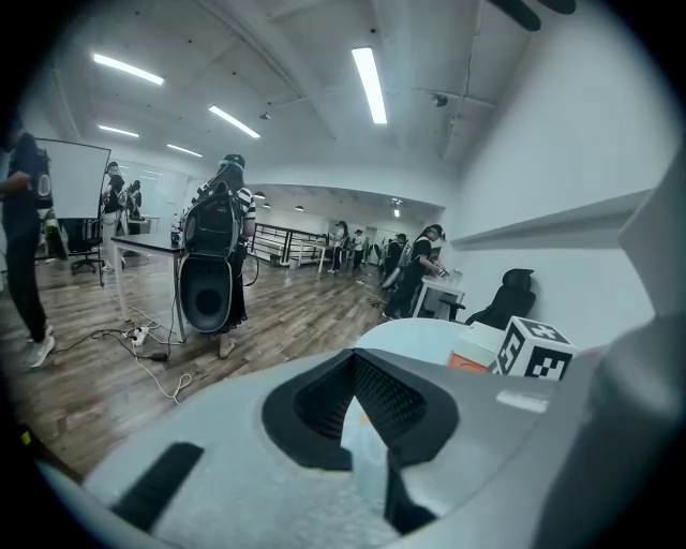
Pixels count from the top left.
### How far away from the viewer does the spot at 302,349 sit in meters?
1.32

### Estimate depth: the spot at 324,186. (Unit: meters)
3.36

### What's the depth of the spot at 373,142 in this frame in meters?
2.79

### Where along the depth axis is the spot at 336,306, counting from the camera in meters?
2.38

